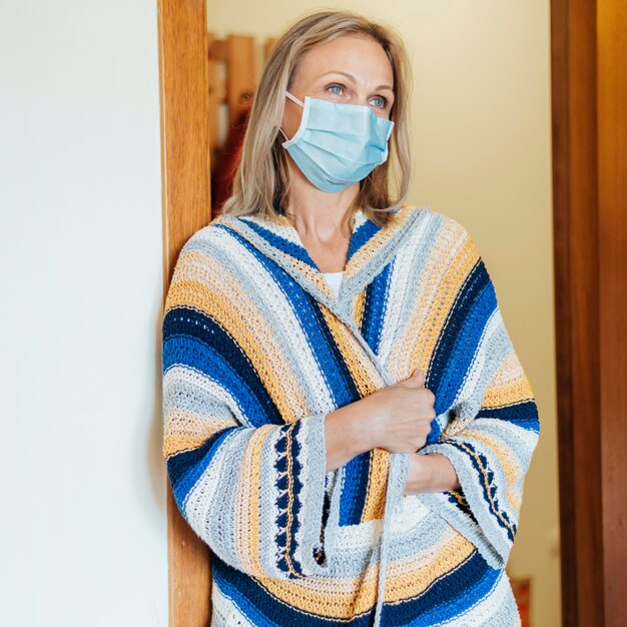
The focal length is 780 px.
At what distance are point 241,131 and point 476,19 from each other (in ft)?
2.71

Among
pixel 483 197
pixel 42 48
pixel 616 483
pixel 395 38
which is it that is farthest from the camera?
pixel 483 197

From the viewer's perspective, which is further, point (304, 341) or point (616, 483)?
point (616, 483)

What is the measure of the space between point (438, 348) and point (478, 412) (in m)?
0.12

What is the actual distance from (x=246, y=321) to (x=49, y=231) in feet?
0.98

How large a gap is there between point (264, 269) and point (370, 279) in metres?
0.16

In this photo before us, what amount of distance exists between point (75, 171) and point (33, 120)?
9 cm

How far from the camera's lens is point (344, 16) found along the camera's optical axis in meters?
1.26

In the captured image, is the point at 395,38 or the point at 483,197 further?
the point at 483,197

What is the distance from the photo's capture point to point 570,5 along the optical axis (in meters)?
1.81

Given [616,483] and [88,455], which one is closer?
[88,455]

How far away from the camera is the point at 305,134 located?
1.23 m

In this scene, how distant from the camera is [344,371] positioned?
3.65ft

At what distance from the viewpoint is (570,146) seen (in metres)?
1.83

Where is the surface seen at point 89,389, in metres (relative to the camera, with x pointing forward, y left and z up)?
(1.10, 0.32, -0.11)

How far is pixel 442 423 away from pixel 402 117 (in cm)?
54

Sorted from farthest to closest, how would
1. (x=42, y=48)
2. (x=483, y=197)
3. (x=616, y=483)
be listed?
(x=483, y=197), (x=616, y=483), (x=42, y=48)

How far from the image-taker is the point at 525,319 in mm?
2355

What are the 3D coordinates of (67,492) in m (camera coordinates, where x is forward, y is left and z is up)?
(1.09, 0.35, -0.25)

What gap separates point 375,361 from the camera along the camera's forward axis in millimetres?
1118

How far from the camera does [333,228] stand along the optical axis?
1.29 m

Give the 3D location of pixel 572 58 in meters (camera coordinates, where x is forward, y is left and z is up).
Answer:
(1.81, -0.60, 0.59)

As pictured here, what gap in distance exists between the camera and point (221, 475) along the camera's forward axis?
1010mm
